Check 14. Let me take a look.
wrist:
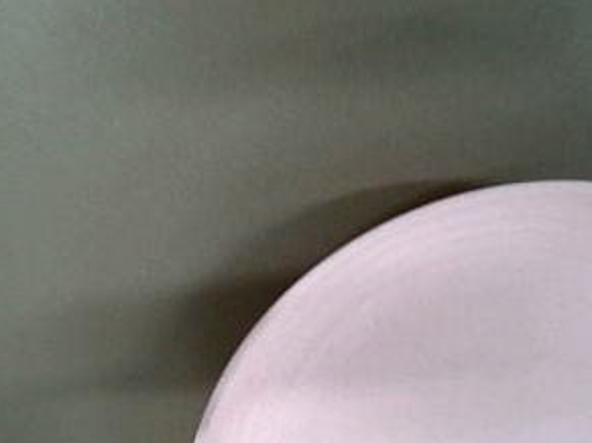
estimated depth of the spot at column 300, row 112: 226 millimeters
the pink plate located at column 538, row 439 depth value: 258 millimeters
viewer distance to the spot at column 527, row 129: 234 millimeters
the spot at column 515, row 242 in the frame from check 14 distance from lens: 234 millimeters
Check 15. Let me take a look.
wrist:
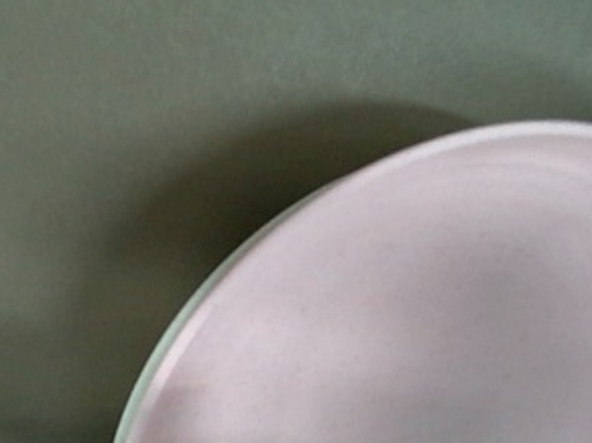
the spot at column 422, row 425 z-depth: 219 millimeters
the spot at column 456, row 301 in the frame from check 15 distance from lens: 211 millimeters
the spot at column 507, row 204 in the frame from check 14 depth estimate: 218 millimeters
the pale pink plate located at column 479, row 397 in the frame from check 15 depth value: 222 millimeters
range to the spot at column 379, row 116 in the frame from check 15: 207 millimeters
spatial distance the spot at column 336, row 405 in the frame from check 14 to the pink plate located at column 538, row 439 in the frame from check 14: 69 millimeters
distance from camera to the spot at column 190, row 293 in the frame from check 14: 238 millimeters
